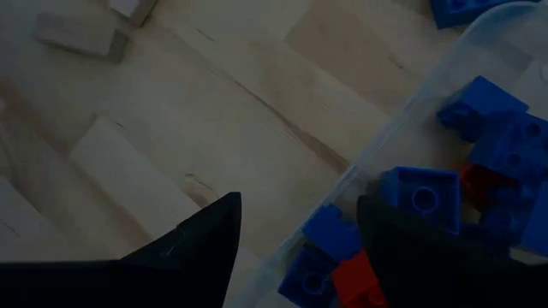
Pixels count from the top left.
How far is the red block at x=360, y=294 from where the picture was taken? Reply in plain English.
It's about 13.6 centimeters away.
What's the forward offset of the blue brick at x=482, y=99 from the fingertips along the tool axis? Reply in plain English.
Looks like 6.6 centimeters.
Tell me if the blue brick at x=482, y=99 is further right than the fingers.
yep
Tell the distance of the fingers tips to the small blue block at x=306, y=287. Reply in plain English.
About 8.6 centimeters.
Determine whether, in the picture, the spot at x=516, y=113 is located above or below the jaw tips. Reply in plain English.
The spot at x=516, y=113 appears above the jaw tips in the picture.
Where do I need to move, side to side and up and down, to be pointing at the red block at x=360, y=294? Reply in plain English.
The offset is 3.1 centimeters right and 5.6 centimeters down.
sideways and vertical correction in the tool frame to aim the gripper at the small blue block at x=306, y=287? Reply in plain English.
To center the small blue block at x=306, y=287 on the tool axis, the gripper moves 0.8 centimeters right and 7.8 centimeters down.
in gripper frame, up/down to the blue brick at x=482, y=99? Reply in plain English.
It's 3.0 centimeters up.
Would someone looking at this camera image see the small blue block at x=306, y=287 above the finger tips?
Nope.
